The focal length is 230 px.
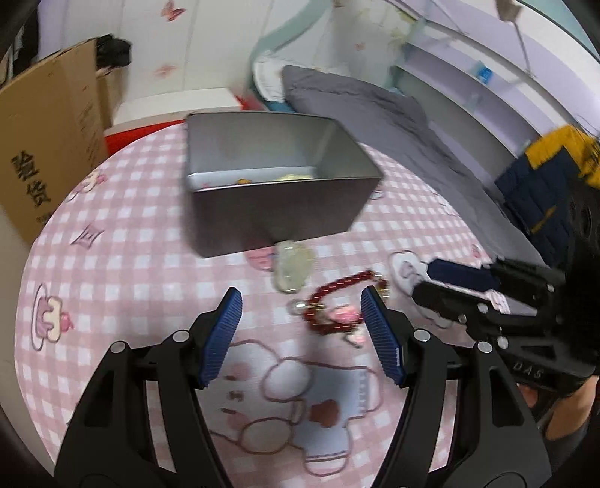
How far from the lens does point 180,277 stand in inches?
5.63

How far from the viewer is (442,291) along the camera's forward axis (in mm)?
120

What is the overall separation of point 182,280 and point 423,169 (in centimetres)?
94.8

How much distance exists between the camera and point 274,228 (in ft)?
0.540

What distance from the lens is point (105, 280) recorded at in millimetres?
119

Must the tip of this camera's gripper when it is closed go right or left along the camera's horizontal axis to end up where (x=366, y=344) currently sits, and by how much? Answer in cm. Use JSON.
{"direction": "right", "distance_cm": 4.8}

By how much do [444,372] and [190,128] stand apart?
21.3 cm

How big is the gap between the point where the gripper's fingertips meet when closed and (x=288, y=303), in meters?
0.032

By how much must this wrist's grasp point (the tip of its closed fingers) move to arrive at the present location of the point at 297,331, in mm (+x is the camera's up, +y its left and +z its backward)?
(-32, 2, -15)

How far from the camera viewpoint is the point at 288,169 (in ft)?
0.803

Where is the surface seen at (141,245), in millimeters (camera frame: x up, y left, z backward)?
(-11, 121, -146)

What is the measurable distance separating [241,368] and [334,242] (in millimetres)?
129

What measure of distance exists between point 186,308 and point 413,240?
0.230 metres

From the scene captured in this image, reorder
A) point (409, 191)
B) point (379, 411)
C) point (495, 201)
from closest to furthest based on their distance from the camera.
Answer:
point (379, 411)
point (409, 191)
point (495, 201)

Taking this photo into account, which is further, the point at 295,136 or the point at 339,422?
the point at 295,136

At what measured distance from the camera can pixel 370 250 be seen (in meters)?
0.210

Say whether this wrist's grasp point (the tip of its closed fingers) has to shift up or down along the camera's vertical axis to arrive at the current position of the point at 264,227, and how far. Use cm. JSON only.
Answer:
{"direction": "up", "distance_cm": 3.8}

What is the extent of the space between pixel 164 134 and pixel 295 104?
2.885ft

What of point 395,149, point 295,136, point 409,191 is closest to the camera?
point 295,136

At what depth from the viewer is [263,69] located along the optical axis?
103.0 centimetres

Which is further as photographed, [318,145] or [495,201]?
[495,201]

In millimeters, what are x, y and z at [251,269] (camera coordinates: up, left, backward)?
(-27, 37, -164)

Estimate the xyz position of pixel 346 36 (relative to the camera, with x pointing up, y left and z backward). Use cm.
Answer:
(127.7, -29.2, -109.9)

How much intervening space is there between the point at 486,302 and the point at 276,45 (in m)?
1.439

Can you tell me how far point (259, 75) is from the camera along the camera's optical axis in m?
1.028

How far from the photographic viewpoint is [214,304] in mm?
140

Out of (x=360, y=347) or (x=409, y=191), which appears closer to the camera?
(x=360, y=347)
